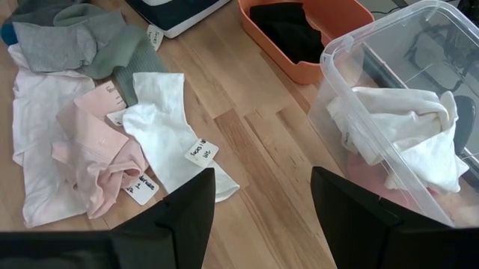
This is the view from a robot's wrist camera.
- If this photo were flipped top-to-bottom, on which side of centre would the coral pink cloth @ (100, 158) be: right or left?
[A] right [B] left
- B
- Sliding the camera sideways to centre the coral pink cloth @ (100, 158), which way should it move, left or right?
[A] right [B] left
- B
